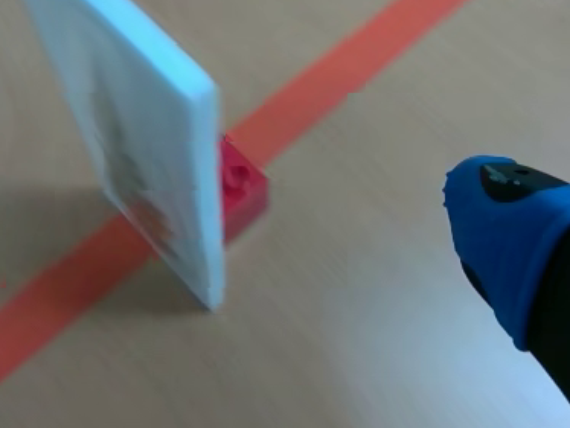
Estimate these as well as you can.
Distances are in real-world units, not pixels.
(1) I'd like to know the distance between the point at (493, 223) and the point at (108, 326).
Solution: ~14 centimetres
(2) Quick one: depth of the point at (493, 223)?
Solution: ~10 centimetres
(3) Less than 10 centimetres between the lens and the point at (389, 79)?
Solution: no
